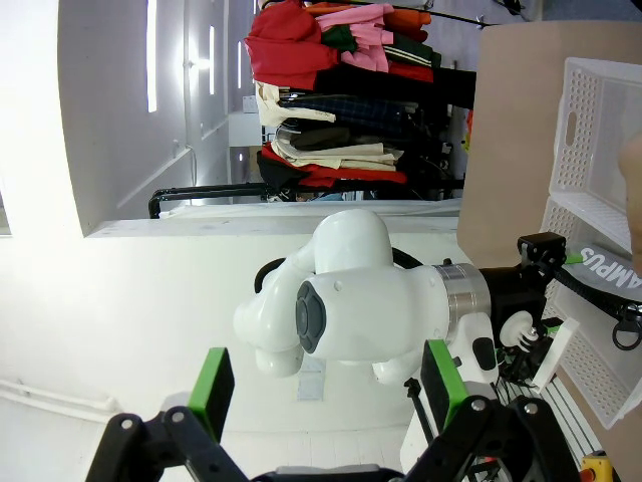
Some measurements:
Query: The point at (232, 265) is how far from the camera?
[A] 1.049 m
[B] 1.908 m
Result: [B]
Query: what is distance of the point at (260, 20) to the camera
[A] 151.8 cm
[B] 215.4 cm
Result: [A]
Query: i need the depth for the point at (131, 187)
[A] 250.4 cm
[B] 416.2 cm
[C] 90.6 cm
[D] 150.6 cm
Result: [A]
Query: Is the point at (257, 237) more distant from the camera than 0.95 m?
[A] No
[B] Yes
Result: [B]
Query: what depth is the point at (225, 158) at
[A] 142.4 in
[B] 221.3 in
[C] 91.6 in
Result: [B]
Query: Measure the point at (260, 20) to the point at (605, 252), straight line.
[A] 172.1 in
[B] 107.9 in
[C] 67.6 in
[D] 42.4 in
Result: [C]
